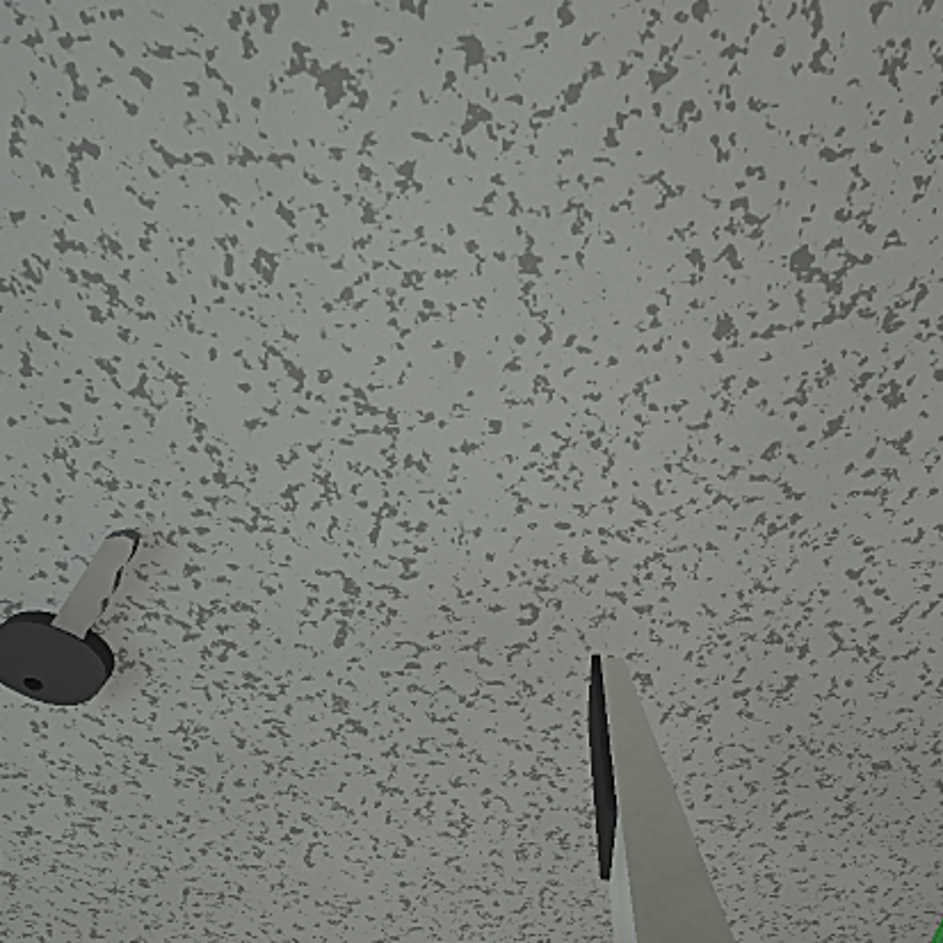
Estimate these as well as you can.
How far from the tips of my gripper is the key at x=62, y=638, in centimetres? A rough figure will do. approx 7 centimetres
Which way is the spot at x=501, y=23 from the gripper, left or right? Hmm, right.
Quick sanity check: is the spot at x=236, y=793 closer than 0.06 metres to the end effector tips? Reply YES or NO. NO.
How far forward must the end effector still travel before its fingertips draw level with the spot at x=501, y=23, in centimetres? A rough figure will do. Estimated 4 centimetres.
